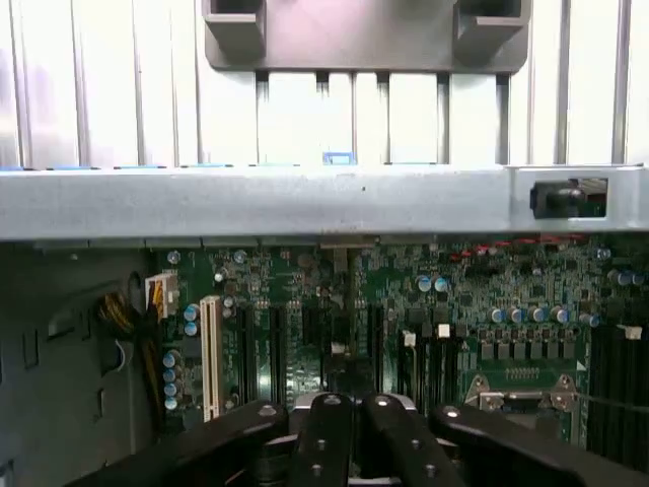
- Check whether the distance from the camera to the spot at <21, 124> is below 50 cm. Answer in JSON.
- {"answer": true}
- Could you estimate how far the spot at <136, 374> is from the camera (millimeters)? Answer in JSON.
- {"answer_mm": 236}
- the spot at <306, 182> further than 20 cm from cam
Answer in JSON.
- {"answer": false}
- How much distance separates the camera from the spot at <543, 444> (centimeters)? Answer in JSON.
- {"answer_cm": 8.6}
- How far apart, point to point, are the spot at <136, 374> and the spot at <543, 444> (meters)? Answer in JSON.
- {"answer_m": 0.221}
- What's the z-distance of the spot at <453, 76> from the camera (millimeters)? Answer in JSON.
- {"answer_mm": 264}
